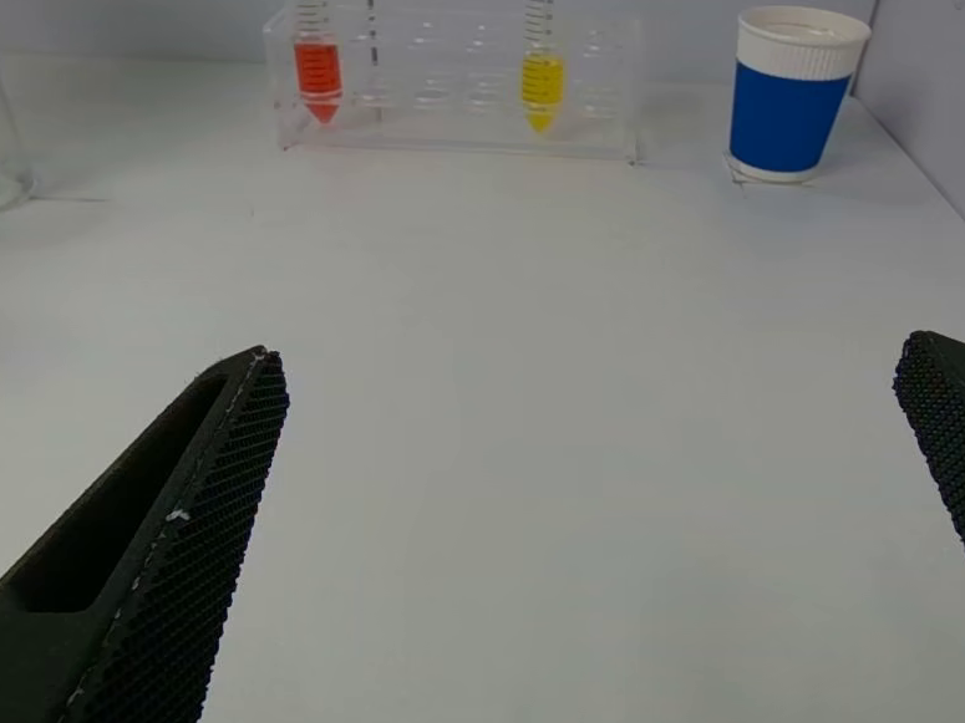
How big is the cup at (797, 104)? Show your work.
Real span: about 10.8 cm
Edges: (792, 182), (805, 7)
Span in pixels = sqrt((805 - 792)^2 + (182 - 7)^2) = 175 px
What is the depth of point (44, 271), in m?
0.402
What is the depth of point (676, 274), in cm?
42.4
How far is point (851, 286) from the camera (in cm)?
41.9
